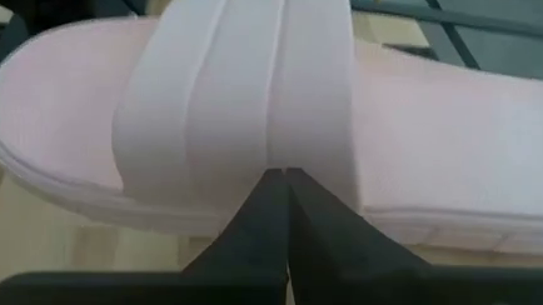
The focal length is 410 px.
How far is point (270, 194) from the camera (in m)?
0.088
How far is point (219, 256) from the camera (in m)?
0.061
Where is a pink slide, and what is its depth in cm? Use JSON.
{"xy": [147, 109], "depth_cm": 12.2}
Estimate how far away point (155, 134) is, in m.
0.119
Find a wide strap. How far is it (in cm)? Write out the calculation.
Location: (233, 110)
Opposite edges: (122, 101), (352, 97)
Apparent span = sqrt((352 - 122)**2 + (101 - 97)**2) = 230 px
Physical span ~ 6.9 cm
Distance = focal length * physical span / apparent span = 410 * 6.9 / 230 = 12.3 cm
